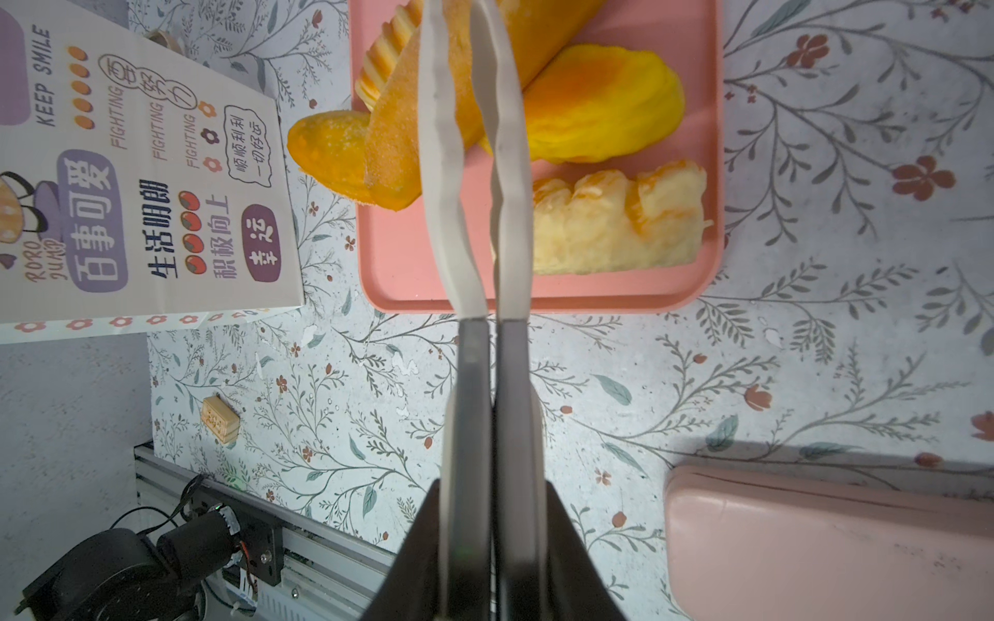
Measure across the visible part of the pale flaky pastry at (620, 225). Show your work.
Actual size ≈ 4.4 cm
Edges: (613, 170), (626, 270)
Size in pixels = √((626 - 613)² + (270 - 170)²) = 101 px
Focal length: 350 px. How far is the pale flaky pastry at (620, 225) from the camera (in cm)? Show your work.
Distance from the camera = focal length × actual size / size in pixels = 350 × 4.4 / 101 = 15.2 cm
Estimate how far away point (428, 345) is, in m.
0.288
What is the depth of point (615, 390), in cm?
22.0
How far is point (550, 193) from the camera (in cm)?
17.7
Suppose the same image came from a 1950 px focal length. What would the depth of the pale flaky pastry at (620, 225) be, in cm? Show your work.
Distance from the camera = focal length × actual size / size in pixels = 1950 × 4.4 / 101 = 85.0 cm
